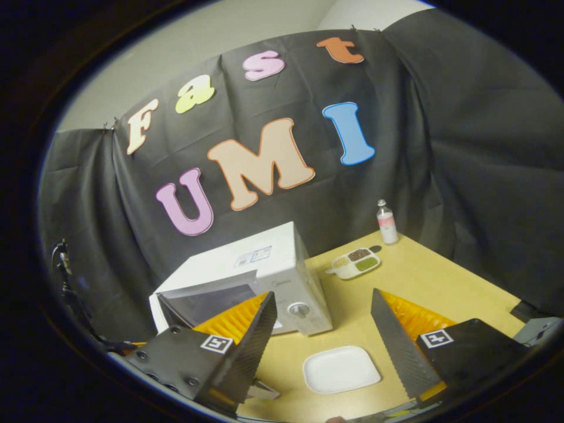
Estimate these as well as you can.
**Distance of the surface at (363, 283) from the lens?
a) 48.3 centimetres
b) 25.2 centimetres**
a

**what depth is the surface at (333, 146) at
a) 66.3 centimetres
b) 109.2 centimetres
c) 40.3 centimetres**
a

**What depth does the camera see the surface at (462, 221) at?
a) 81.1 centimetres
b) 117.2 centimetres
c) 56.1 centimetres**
c

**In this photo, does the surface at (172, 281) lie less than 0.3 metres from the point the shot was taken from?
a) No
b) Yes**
a

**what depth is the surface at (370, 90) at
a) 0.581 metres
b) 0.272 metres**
a

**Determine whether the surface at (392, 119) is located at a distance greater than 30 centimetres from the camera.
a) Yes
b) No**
a

